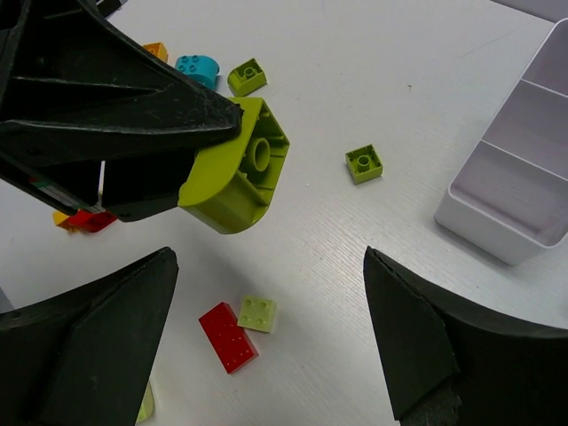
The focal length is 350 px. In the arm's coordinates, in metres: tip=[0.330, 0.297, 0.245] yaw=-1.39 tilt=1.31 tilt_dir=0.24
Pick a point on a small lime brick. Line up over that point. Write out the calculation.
Small lime brick: at (257, 311)
Where the gripper would land: (322, 322)
Offset right in the image ≈ -0.063 m
Offset up in the image ≈ 0.011 m
Image right, in the arm's axes = (cos(yaw), sin(yaw)) = (cos(-1.39), sin(-1.39)) = (0.180, -0.984)
Image up, in the arm's axes = (-sin(yaw), cos(yaw)) = (0.984, 0.180)
Move = offset right * image right + offset up * image up = -0.063 * (0.180, -0.984) + 0.011 * (0.984, 0.180) = (-0.001, 0.064) m
Target = tip + move = (0.330, 0.297) + (-0.001, 0.064) = (0.329, 0.361) m
Distance to move = sqrt((-0.001)^2 + 0.064^2) = 0.064 m
Lined up already (within 0.02 m)? 0.064 >= 0.02, so no
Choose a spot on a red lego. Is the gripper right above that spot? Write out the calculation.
Red lego: at (232, 343)
Where the gripper would land: (322, 322)
Offset right in the image ≈ -0.088 m
Offset up in the image ≈ -0.021 m
Image right, in the arm's axes = (cos(yaw), sin(yaw)) = (cos(-1.39), sin(-1.39)) = (0.180, -0.984)
Image up, in the arm's axes = (-sin(yaw), cos(yaw)) = (0.984, 0.180)
Move = offset right * image right + offset up * image up = -0.088 * (0.180, -0.984) + (-0.021) * (0.984, 0.180) = (-0.037, 0.083) m
Target = tip + move = (0.330, 0.297) + (-0.037, 0.083) = (0.293, 0.380) m
Distance to move = sqrt((-0.037)^2 + 0.083^2) = 0.091 m
Lined up (within 0.02 m)? 0.091 >= 0.02, so no
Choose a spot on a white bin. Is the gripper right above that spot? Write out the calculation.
White bin: at (506, 200)
Where the gripper would land: (322, 322)
Offset right in the image ≈ 0.185 m
Offset up in the image ≈ 0.107 m
Image right, in the arm's axes = (cos(yaw), sin(yaw)) = (cos(-1.39), sin(-1.39)) = (0.180, -0.984)
Image up, in the arm's axes = (-sin(yaw), cos(yaw)) = (0.984, 0.180)
Move = offset right * image right + offset up * image up = 0.185 * (0.180, -0.984) + 0.107 * (0.984, 0.180) = (0.139, -0.163) m
Target = tip + move = (0.330, 0.297) + (0.139, -0.163) = (0.469, 0.134) m
Distance to move = sqrt(0.139^2 + (-0.163)^2) = 0.214 m
Lined up (within 0.02 m)? 0.214 >= 0.02, so no
